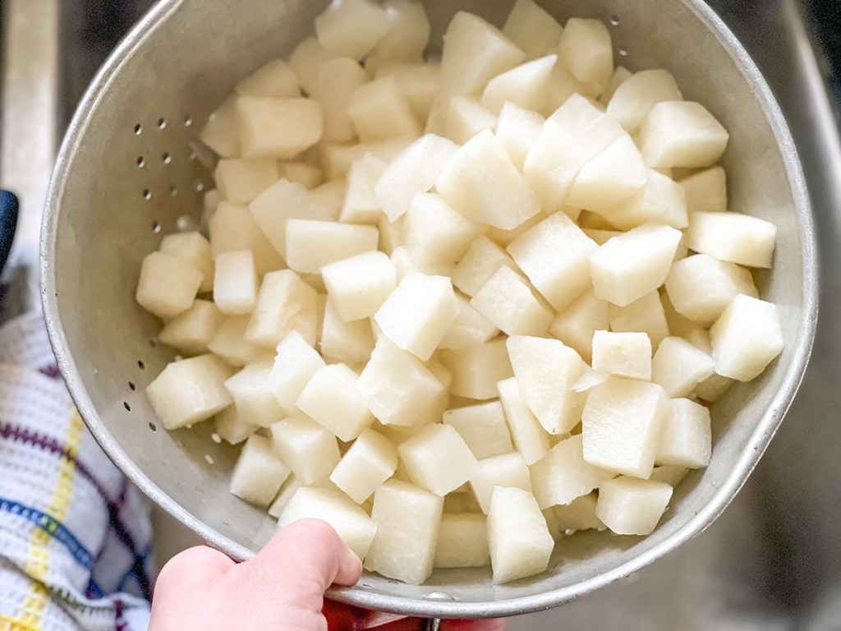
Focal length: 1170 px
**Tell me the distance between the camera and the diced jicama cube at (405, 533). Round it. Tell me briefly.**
Roughly 14 in from the viewpoint.

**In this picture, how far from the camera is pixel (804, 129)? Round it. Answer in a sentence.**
Its depth is about 17 in.

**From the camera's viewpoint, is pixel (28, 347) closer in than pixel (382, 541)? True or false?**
False

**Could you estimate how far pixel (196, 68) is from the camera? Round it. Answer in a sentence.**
I'd estimate 15 in.

